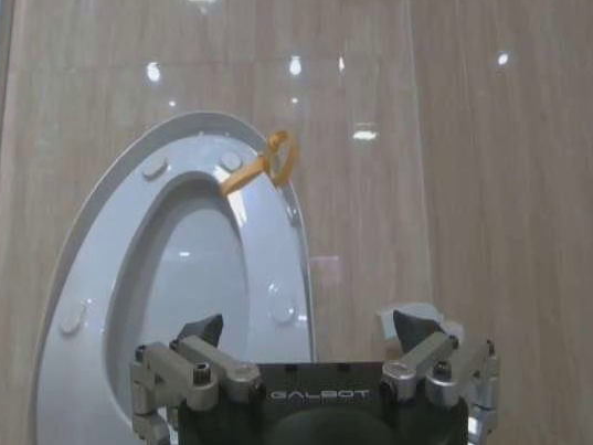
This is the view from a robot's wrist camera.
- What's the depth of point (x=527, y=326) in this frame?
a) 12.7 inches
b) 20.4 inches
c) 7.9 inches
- b
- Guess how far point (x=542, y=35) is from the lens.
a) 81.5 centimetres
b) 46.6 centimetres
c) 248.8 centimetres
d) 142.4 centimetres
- b
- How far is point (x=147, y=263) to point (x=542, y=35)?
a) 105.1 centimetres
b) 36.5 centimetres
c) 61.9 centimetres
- c
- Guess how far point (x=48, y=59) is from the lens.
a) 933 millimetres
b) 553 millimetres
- a
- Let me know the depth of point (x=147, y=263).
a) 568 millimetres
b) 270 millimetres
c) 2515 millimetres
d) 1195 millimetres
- a
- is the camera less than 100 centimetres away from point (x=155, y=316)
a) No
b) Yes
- b
